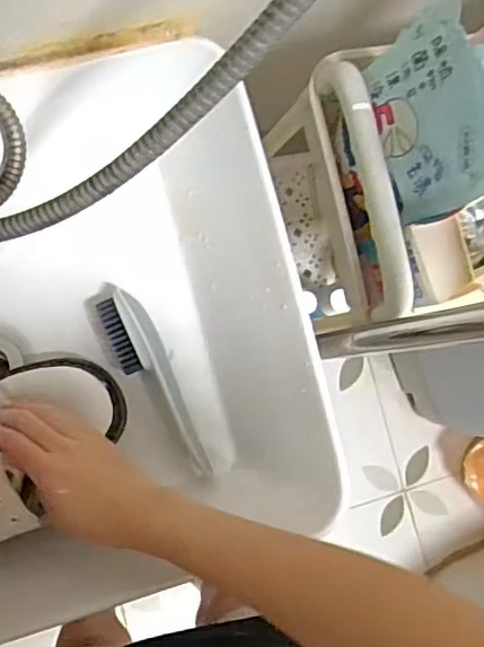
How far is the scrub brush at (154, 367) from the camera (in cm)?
54.6
